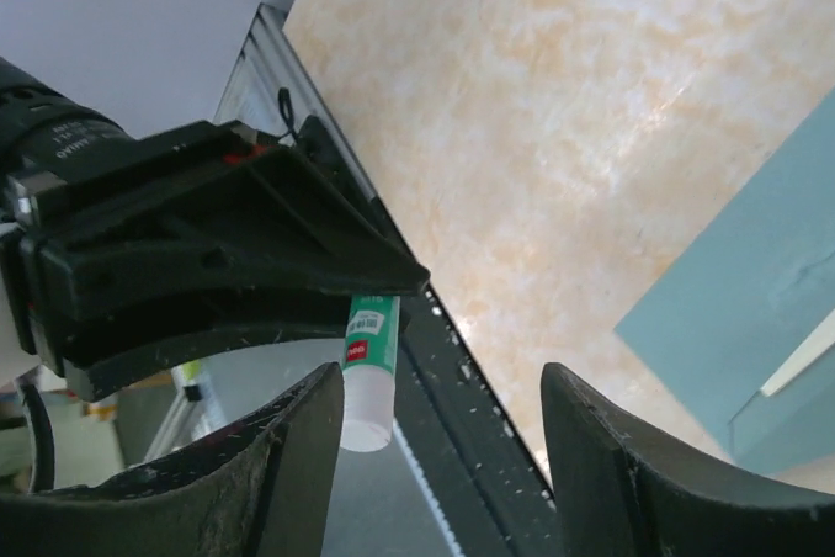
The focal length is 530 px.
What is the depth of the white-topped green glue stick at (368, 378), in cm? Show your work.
Real size ≈ 5.8 cm
Edges: (365, 452), (373, 296)
Size in the image = √((373 - 365)² + (452 - 296)²) = 156 px
Depth = focal length × real size / size in the image = 530 × 5.8 / 156 = 19.7 cm
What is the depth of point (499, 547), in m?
0.449
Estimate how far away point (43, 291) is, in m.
0.151
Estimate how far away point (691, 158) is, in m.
0.338
